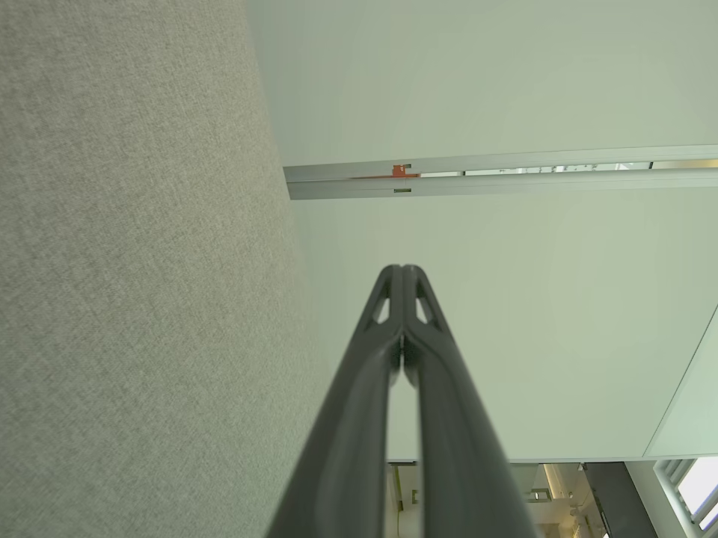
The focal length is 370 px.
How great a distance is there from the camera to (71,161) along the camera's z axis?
16.3cm

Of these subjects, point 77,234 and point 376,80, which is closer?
point 77,234

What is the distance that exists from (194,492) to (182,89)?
0.26m

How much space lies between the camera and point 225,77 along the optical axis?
0.29 m

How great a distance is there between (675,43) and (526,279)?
19.57 inches

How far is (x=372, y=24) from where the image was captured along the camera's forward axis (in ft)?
1.92

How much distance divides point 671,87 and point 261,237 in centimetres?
71.6

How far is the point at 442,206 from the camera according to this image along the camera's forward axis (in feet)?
2.41

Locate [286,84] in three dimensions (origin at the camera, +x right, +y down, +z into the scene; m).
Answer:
(-0.128, -0.332, 0.654)

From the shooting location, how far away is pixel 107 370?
0.592ft

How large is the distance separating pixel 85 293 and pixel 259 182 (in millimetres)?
200

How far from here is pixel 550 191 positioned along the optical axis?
0.69 meters

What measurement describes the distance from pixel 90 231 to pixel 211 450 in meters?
0.17

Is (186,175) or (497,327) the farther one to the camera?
(497,327)

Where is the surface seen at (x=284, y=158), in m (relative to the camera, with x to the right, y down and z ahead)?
(-0.144, -0.221, 0.728)

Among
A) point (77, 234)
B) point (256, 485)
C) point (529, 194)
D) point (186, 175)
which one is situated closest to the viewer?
point (77, 234)

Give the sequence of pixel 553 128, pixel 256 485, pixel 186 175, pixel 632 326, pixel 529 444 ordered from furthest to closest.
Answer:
pixel 529 444, pixel 632 326, pixel 553 128, pixel 256 485, pixel 186 175

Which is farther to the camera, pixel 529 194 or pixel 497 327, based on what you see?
pixel 497 327

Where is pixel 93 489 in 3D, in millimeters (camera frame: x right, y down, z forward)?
(-120, 100, 173)

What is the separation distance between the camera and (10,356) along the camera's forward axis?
5.54 inches

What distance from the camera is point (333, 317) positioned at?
3.031 ft

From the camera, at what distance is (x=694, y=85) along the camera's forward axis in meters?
0.55

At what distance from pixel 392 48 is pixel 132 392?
620mm
